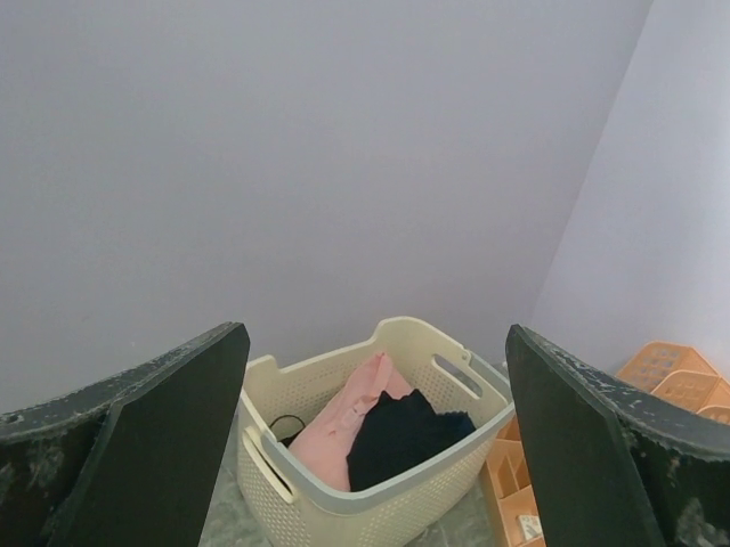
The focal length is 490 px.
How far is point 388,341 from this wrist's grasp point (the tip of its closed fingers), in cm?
72.1

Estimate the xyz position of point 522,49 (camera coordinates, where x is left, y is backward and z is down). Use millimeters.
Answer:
(-258, -787, -366)

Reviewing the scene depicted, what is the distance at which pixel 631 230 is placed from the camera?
0.89 meters

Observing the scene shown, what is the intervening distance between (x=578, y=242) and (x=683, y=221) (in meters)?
0.22

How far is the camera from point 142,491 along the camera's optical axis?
9.2 cm

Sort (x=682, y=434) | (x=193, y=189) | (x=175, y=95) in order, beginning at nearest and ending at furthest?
(x=682, y=434), (x=175, y=95), (x=193, y=189)

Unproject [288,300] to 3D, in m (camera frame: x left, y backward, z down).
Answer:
(0.124, -0.814, 0.044)

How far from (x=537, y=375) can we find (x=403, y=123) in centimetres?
69.1

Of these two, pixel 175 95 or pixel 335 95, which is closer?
pixel 175 95

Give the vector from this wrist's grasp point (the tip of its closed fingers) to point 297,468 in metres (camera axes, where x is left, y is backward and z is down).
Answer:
(0.076, -0.389, 0.194)

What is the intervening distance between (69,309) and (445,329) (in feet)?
2.17

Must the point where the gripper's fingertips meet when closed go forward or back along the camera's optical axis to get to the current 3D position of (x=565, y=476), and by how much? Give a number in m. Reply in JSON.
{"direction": "back", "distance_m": 0.052}

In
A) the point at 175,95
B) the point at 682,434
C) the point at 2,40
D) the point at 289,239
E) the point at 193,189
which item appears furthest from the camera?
the point at 289,239

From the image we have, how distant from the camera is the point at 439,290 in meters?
0.96

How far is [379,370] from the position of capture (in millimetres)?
848

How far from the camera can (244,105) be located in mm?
647

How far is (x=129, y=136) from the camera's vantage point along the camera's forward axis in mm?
608

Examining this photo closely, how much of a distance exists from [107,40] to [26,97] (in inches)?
4.15

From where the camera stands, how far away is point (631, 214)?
890 mm

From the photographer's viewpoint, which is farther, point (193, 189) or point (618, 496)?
point (193, 189)

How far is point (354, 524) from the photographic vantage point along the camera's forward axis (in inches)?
21.72

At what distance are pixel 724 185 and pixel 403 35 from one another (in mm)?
556

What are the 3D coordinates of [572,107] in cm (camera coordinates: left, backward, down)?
(-38.4, -88.7, -30.7)

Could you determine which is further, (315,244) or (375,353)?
(375,353)

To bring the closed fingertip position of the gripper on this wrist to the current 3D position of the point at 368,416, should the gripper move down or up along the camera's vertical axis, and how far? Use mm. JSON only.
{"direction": "down", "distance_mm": 185}

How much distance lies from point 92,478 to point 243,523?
0.69 m

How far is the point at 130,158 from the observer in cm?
62.0
